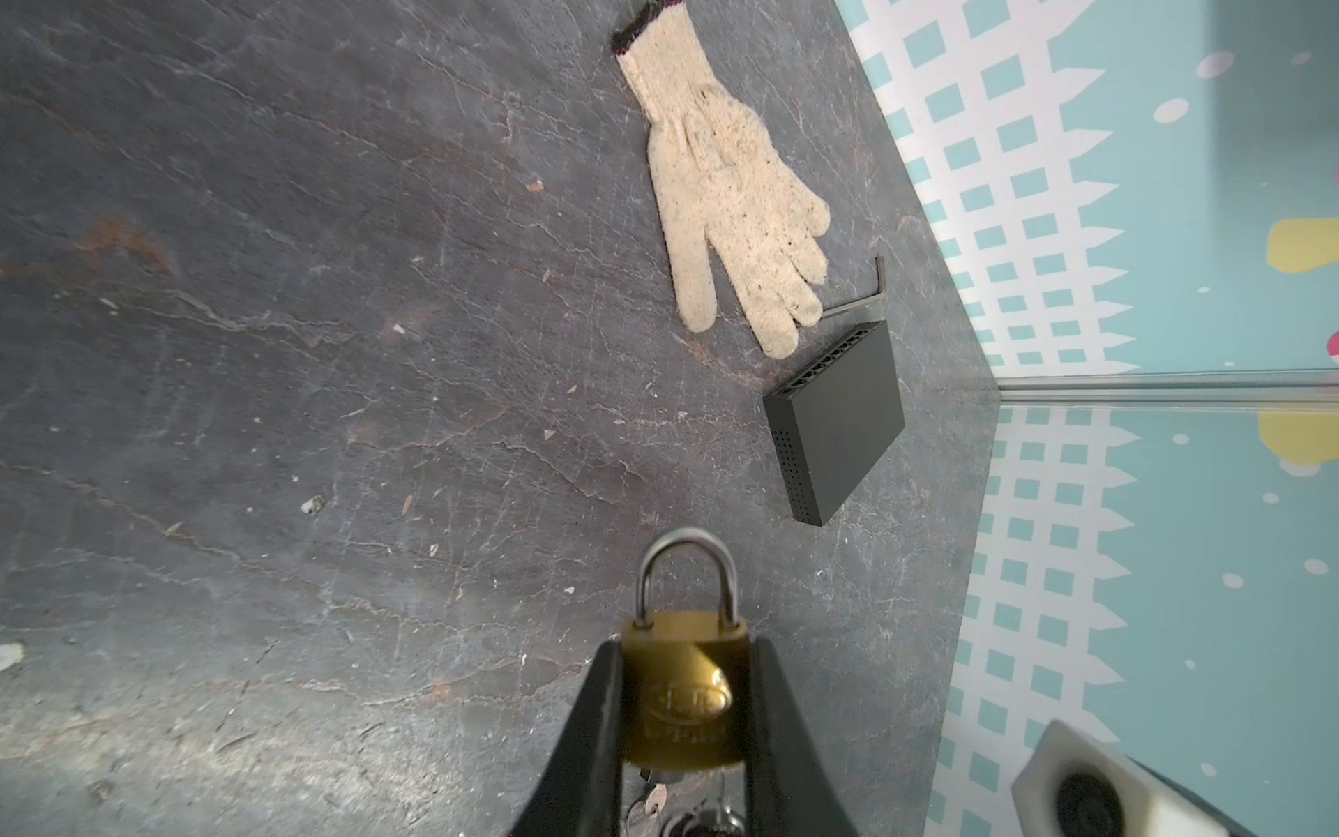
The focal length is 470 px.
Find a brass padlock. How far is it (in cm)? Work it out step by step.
Pixel: (685, 649)
Edges: (622, 649), (748, 649)
Apparent size = 748 - 622 = 126 px
Real size ≈ 2.3 cm
Depth = focal length × real size / apparent size = 470 × 2.3 / 126 = 8.6 cm
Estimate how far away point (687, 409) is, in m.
0.292
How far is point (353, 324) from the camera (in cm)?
17.8
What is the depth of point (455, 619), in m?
0.203
